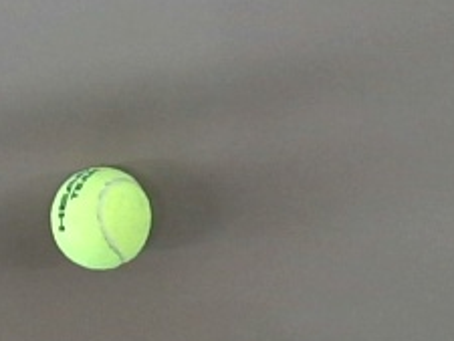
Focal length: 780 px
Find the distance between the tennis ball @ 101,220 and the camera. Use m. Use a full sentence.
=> The tennis ball @ 101,220 sits 0.486 meters from the camera.
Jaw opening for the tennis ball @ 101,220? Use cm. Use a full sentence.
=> Side to side, the width of the tennis ball @ 101,220 is about 6.6 centimeters.
